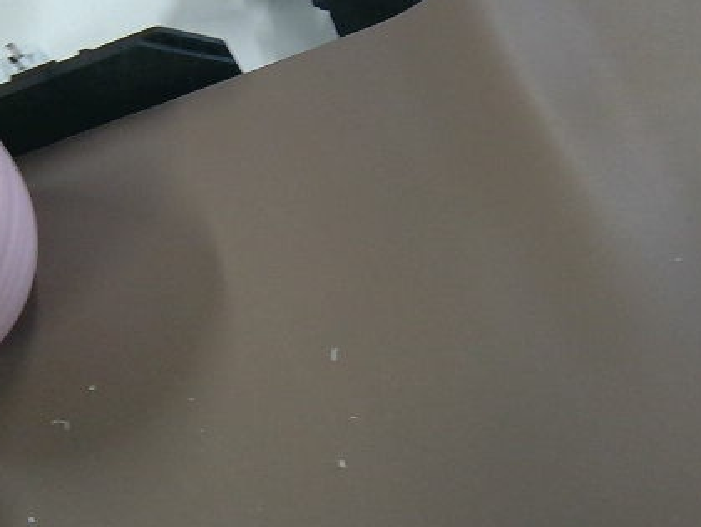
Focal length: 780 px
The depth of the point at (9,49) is 676 millimetres.
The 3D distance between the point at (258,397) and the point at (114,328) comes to 103 millimetres.
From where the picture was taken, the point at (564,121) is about 450 millimetres away.
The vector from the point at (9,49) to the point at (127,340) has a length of 355 millimetres.
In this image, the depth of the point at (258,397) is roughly 431 millimetres.
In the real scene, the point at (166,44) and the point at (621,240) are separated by 297 millimetres, point to point.
